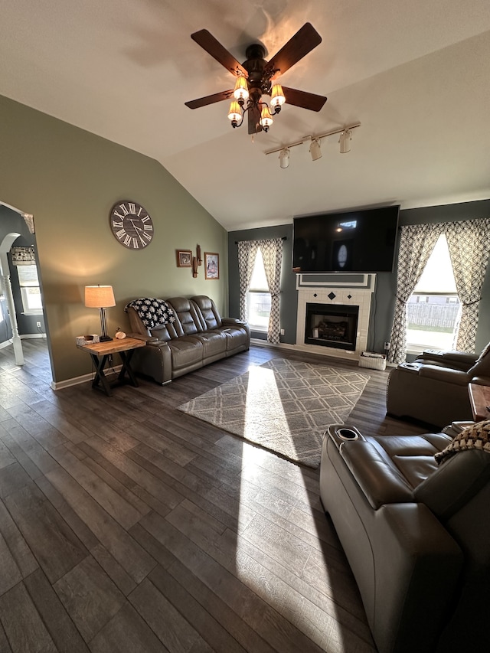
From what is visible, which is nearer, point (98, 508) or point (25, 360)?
point (98, 508)

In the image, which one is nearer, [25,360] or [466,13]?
[466,13]

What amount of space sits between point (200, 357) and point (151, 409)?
49.0 inches

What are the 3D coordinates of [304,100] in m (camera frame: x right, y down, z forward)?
(0.46, -1.77, 1.99)

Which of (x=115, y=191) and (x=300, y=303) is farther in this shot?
(x=300, y=303)

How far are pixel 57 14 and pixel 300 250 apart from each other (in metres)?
3.85

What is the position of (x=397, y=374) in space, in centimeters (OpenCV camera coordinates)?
(157, 50, 262)

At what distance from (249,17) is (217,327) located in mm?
3904

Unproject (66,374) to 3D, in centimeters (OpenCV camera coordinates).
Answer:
(-237, 64, 337)

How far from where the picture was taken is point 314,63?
218 cm

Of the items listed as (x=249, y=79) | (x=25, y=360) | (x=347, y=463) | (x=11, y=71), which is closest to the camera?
(x=347, y=463)

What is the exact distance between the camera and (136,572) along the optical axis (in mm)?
1286

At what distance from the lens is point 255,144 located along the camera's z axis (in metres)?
3.32

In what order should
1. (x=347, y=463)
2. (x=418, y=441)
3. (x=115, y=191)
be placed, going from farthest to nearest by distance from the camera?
(x=115, y=191)
(x=418, y=441)
(x=347, y=463)

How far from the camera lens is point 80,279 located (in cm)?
341

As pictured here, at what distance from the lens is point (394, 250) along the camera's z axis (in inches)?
155

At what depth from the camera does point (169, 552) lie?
54.3 inches

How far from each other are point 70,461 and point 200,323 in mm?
2945

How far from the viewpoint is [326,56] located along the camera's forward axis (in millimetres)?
2109

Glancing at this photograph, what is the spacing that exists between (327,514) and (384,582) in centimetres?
72

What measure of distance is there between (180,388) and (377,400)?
8.14ft

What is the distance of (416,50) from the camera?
6.68 ft

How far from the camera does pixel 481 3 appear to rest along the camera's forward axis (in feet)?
5.44
